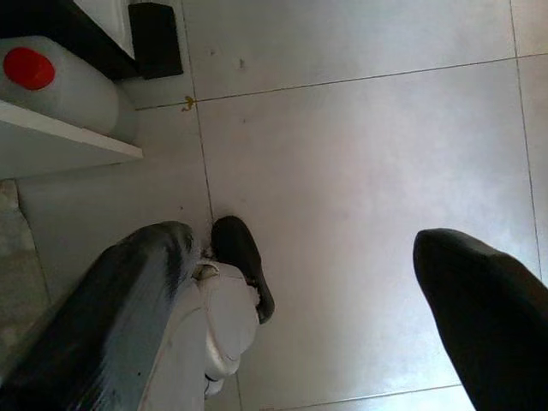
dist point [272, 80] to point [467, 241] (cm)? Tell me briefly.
Approximately 58.6 cm.

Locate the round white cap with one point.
I don't see any round white cap in this image.

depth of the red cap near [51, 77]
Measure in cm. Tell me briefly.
Depth: 40.5 cm.

